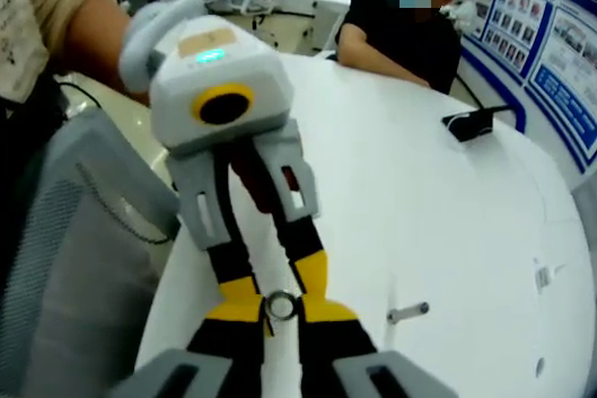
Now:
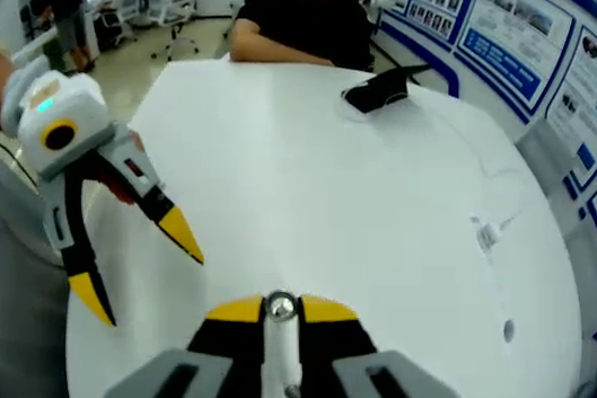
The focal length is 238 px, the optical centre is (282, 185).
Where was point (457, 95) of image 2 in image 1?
[523, 131]
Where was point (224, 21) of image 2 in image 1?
[304, 20]
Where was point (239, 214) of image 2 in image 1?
[361, 220]
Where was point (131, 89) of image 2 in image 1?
hidden
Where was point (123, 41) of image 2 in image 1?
hidden
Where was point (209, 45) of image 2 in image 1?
[289, 41]
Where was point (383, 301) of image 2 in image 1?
[463, 318]
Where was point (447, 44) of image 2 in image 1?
[519, 77]
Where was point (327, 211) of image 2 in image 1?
[432, 230]
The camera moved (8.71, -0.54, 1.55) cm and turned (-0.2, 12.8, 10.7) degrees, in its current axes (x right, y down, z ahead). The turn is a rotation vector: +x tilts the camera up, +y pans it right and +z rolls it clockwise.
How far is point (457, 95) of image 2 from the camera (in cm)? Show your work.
In image 1: (523, 131)
Lens distortion: too large to triangulate
Depth by eye ~ 190.1 cm
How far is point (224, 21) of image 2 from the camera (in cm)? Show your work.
In image 1: (304, 20)
Lens distortion: too large to triangulate
Depth by eye ~ 337.8 cm
